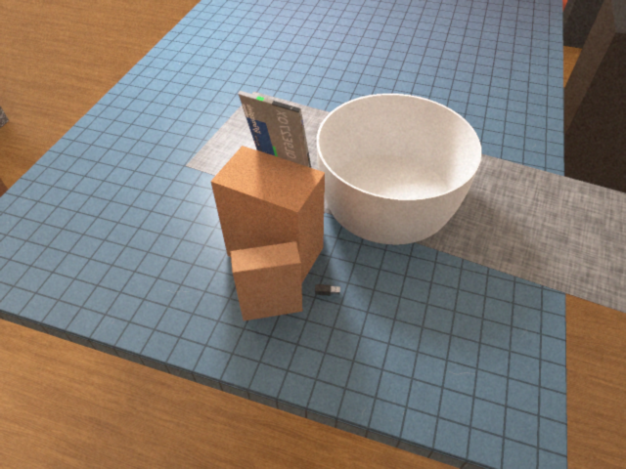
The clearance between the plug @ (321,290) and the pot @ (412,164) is 9 centimeters.
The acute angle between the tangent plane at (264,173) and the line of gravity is 90°.
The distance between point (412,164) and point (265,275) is 36 centimeters.
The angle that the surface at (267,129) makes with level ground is 77°.
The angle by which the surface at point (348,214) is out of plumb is 9°.
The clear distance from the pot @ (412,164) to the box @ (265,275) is 11 centimeters.
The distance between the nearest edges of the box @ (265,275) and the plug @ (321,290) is 2 centimeters.
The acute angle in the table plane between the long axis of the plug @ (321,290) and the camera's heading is 86°.
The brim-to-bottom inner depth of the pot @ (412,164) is 10 centimeters.
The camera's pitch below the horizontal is 50°.
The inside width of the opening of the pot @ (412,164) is 22 centimeters.
